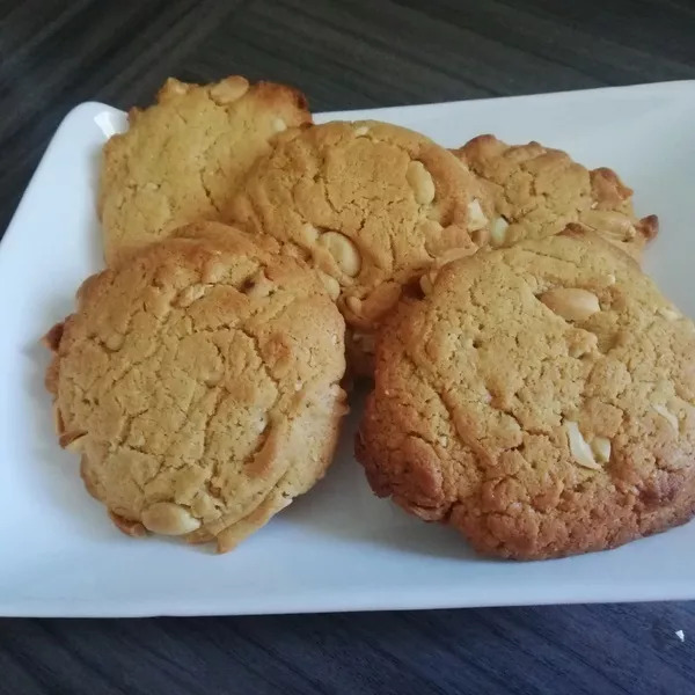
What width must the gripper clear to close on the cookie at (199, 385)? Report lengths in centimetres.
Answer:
~7 centimetres
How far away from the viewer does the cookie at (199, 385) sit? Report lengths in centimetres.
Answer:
~29 centimetres
